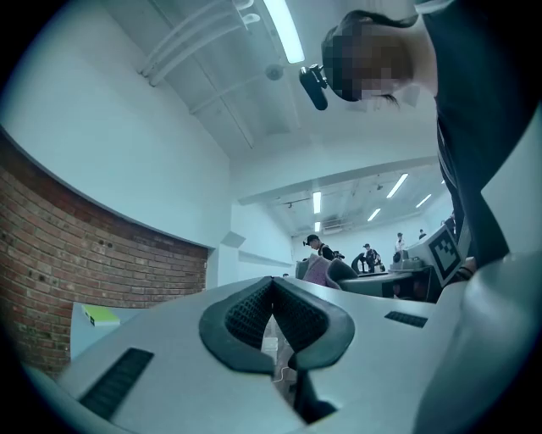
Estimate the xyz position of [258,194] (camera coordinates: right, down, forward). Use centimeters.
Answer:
(-15.8, -27.2, 181.9)

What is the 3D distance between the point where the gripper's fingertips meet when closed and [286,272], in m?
5.40

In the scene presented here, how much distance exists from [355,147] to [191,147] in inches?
90.23

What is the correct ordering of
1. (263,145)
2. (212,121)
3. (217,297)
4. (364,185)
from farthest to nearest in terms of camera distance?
(364,185), (263,145), (212,121), (217,297)

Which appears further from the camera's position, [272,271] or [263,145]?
[272,271]

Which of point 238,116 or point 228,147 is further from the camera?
point 228,147

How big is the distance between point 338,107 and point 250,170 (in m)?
2.00

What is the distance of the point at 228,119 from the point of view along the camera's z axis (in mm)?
1668

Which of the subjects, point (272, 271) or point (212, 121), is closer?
point (212, 121)

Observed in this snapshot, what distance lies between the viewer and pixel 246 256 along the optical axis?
240.1cm

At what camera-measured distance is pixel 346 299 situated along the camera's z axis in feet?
0.20

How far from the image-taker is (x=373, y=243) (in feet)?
14.26

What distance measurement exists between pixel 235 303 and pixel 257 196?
1.83m

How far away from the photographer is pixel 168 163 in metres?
1.06

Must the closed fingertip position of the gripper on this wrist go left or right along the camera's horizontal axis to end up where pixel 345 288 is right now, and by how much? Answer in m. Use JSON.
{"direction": "right", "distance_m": 0.090}

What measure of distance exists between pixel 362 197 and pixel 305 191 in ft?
6.62

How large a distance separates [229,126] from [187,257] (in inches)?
78.36

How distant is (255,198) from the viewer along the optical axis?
190.7cm

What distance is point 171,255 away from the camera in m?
1.05

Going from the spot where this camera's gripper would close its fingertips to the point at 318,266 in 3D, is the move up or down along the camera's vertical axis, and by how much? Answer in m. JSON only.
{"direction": "down", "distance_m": 0.024}

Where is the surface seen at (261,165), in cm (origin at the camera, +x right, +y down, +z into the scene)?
(-13.7, -77.9, 200.5)

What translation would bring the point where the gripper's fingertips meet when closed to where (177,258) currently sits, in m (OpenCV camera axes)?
(-0.951, 0.406, 0.991)

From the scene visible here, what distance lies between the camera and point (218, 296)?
0.07 meters

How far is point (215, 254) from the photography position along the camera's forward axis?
1.48 meters

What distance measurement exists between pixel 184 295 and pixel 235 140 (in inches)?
93.38

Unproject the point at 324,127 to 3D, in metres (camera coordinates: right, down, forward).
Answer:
(0.970, -1.513, 1.899)

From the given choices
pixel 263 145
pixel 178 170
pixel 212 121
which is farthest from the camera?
pixel 263 145
